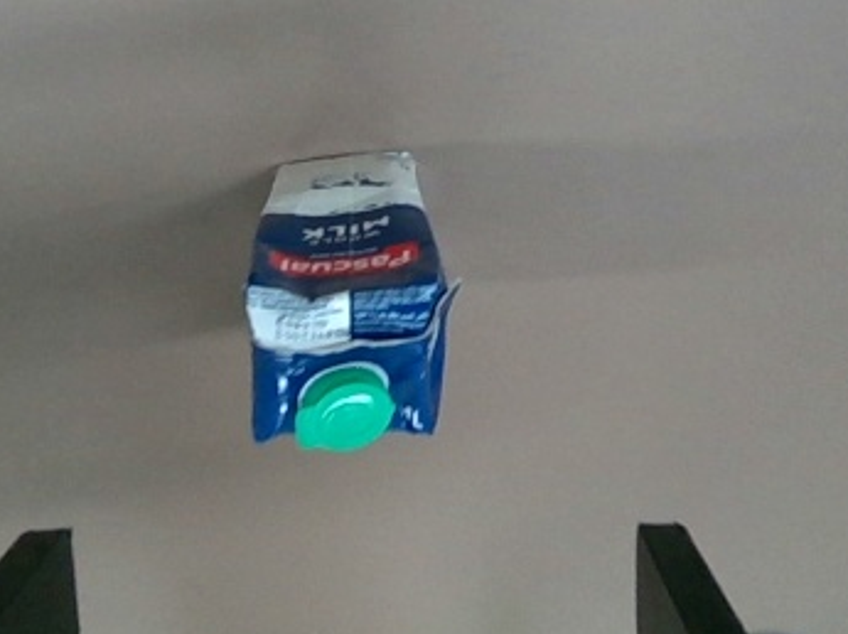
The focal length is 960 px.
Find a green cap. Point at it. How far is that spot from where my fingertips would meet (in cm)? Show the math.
Where the fingertips would meet: at (356, 541), depth ≈ 16.4 cm
Green cap: at (345, 401), depth ≈ 32.8 cm
Forward = object depth − fingertip depth = 32.8 − 16.4 = 16.4 cm
Right of the fingertips ≈ -1.5 cm
Down from the fingertips ≈ 1.1 cm
Total distance = √(forward² + right² + down²) = √(16.4² + (-1.5)² + 1.1²) = 16.5 cm
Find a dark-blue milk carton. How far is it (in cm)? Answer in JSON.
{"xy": [350, 296], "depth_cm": 32.3}
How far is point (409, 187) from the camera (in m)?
0.437
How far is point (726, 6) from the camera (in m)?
0.497
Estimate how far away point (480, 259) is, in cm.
53.8
